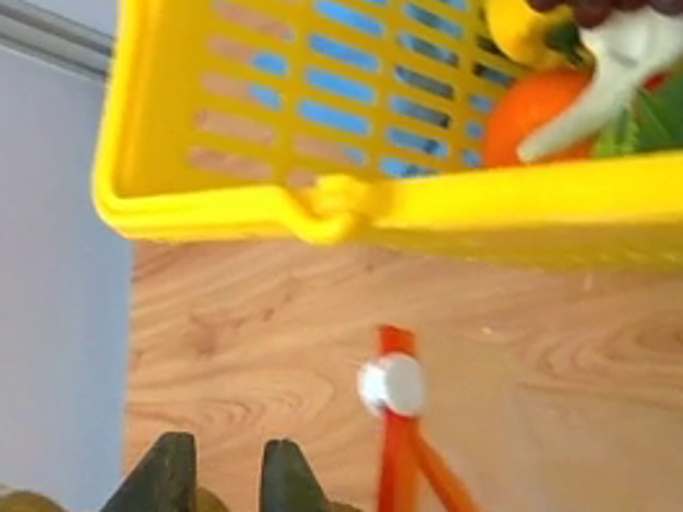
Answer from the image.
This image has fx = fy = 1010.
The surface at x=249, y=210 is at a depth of 31.8 cm.
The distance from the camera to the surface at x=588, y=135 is 44.3 cm.
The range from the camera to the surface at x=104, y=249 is 87.6 cm.
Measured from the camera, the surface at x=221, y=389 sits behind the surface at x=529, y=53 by 21.2 cm.
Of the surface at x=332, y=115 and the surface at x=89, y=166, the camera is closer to the surface at x=332, y=115.
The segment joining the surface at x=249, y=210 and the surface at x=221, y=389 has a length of 40.9 cm.
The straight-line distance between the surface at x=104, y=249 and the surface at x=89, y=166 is 7.6 cm.
